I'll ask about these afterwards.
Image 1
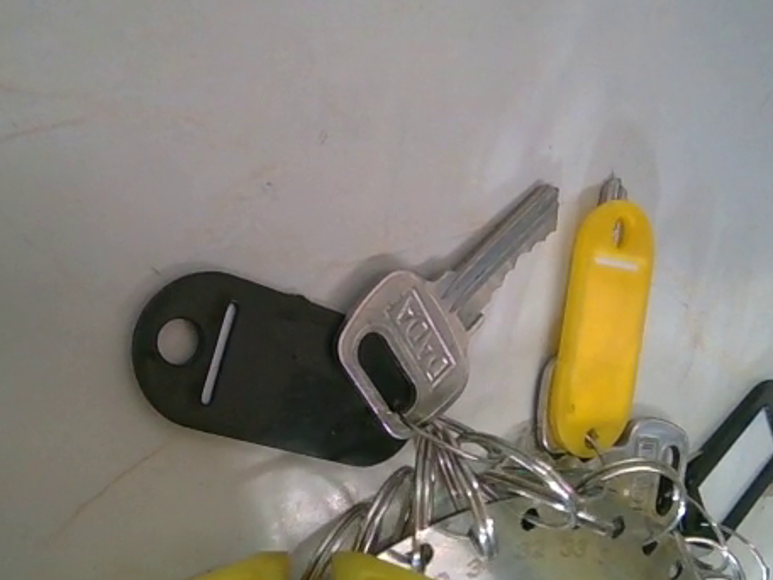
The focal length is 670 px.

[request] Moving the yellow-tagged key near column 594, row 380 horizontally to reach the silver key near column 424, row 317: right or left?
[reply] left
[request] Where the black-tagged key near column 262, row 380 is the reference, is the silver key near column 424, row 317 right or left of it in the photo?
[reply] right
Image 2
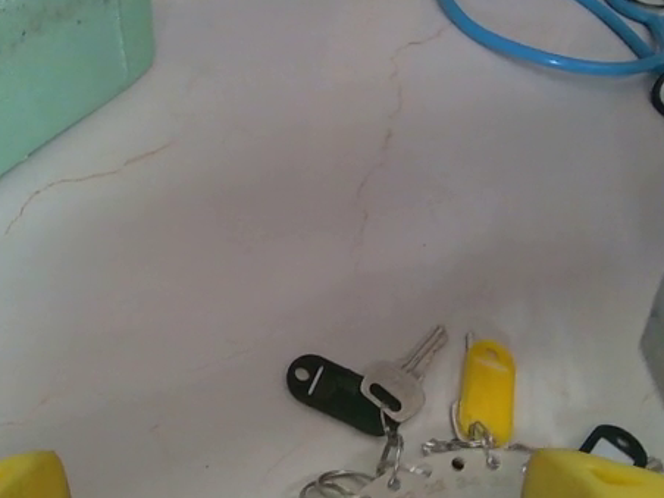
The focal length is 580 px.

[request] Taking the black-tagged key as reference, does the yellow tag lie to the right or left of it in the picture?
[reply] right
